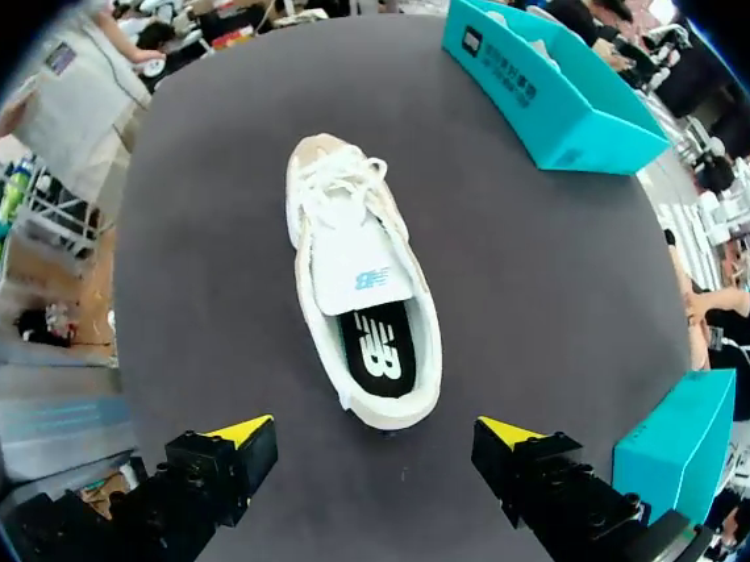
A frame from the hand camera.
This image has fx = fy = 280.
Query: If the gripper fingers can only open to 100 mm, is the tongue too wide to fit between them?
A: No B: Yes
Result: A
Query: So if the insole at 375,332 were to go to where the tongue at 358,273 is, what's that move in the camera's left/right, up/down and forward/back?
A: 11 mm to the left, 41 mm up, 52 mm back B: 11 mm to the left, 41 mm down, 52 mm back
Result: A
